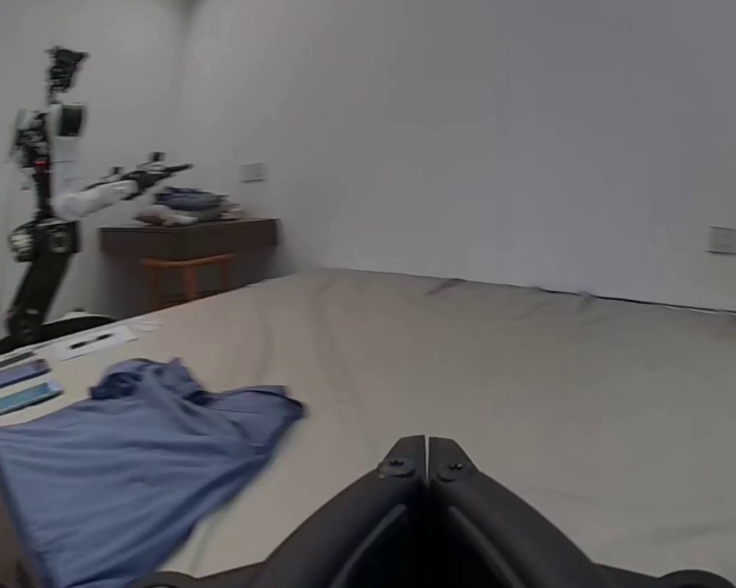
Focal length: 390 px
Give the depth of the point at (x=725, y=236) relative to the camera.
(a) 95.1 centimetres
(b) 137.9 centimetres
a
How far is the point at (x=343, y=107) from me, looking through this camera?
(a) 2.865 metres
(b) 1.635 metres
b
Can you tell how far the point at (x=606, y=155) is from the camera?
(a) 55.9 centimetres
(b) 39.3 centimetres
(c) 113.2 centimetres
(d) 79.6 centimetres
c
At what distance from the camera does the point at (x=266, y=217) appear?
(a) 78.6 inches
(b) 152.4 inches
a
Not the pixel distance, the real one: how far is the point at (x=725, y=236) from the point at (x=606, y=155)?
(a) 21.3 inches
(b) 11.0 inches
a
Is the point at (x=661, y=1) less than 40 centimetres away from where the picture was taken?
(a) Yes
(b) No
b
